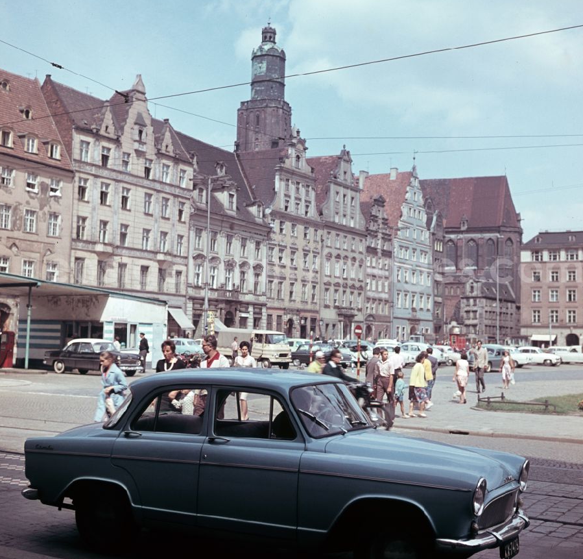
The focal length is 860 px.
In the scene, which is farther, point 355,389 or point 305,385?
point 355,389

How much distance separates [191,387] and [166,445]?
506 millimetres

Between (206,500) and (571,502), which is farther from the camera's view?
(571,502)

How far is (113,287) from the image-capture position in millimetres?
59903

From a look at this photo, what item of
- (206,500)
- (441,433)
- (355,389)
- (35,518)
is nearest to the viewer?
(206,500)

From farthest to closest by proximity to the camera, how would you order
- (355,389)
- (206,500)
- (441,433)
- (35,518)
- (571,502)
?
1. (441,433)
2. (355,389)
3. (571,502)
4. (35,518)
5. (206,500)

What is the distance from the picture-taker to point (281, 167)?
77.4 metres

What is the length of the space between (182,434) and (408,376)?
37360 millimetres

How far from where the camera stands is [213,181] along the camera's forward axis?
71.2 metres

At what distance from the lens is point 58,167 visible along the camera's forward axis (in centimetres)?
5595

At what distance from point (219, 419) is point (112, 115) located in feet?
184

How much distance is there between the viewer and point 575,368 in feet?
207

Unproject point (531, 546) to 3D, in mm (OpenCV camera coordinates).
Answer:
(2214, 2466, 7935)

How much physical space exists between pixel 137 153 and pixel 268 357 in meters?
21.8

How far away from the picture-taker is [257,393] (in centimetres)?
677

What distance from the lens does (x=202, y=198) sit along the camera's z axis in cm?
6969

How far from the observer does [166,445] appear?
272 inches

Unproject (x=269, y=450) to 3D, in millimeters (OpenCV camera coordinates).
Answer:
(-167, 1291, 6503)

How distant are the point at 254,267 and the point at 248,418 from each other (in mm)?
68161

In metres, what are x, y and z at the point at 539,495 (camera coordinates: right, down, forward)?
(3.07, 2.67, 10.67)

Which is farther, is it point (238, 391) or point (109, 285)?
point (109, 285)

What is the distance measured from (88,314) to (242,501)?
3603 cm

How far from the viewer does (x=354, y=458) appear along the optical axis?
619 centimetres
